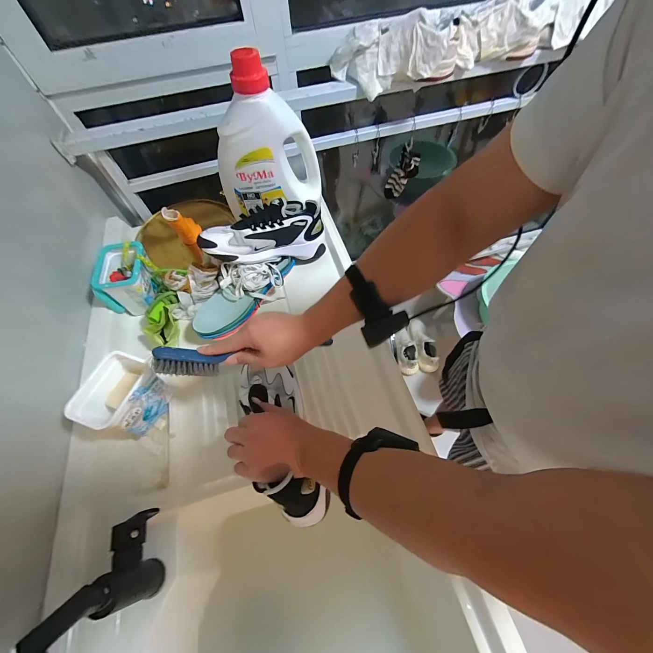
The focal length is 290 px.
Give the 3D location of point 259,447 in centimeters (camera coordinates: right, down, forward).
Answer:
(-9.9, 17.8, 42.5)

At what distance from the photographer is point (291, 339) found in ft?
1.389

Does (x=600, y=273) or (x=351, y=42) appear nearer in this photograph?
(x=600, y=273)

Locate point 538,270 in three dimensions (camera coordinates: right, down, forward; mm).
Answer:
(199, -53, 271)

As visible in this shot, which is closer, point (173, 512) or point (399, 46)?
point (173, 512)

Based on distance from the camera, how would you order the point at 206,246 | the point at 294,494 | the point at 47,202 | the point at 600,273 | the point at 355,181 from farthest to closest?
the point at 355,181 → the point at 47,202 → the point at 206,246 → the point at 294,494 → the point at 600,273

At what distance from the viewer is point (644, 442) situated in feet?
0.607

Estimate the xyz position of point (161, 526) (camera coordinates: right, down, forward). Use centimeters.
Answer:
(-28.2, 34.1, 49.2)

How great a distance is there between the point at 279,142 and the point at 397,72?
38.8 cm

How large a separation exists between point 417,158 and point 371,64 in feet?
1.024

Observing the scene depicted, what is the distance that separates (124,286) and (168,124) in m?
0.420

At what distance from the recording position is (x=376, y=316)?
1.317 feet

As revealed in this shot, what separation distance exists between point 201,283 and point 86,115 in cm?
56.3

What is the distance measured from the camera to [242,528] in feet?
1.925

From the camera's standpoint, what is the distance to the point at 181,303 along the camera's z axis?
25.86 inches

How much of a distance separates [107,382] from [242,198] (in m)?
0.466

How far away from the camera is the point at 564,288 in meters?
0.249

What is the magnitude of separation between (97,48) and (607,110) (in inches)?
38.11

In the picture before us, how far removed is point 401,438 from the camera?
383mm

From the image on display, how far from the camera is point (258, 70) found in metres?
0.508

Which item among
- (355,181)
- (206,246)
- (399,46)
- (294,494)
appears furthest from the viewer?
(355,181)

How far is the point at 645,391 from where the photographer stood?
19.1 centimetres

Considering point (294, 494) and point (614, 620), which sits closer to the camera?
point (614, 620)
